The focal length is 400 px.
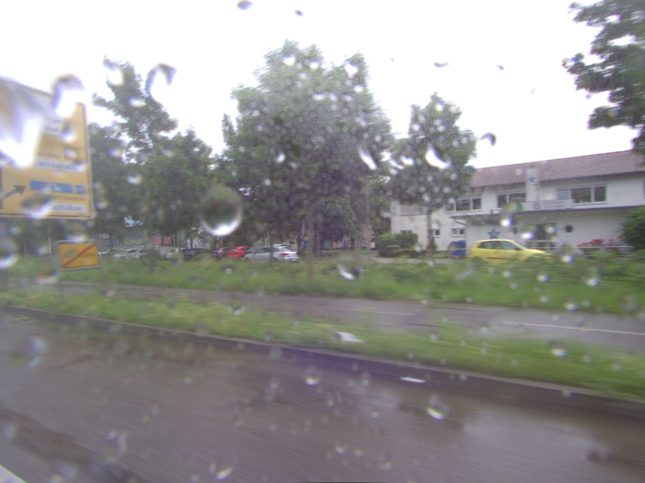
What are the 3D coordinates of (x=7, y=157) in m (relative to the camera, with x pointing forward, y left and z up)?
(13.32, 10.16, 2.59)

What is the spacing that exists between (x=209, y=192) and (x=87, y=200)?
16.0 feet

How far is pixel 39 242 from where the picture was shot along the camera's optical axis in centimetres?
988

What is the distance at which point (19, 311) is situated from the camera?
10.3 metres

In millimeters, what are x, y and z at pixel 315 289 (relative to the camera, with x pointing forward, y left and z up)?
(11341, 196, -1323)

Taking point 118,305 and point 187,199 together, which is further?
point 187,199

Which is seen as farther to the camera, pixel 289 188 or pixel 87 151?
pixel 289 188

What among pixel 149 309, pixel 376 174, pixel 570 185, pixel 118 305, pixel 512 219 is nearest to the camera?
pixel 149 309

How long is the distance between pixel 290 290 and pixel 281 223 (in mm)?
12101

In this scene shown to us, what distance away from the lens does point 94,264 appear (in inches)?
416

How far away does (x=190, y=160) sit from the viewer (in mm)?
18102

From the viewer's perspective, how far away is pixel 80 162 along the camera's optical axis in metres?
14.8

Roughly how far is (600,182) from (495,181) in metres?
8.39

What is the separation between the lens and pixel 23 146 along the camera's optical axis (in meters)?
13.7

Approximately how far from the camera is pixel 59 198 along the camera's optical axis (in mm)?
14233

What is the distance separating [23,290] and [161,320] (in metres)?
7.17

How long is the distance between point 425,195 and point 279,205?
788 centimetres

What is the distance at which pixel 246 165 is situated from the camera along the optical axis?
2188 cm

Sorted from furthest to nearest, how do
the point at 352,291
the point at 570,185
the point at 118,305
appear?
the point at 570,185 > the point at 352,291 > the point at 118,305

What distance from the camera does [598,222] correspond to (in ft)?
79.3

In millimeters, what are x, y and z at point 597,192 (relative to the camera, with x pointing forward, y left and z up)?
(34755, -24879, 4260)

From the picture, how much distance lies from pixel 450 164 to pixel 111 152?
1451 cm

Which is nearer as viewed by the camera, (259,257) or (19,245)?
(19,245)
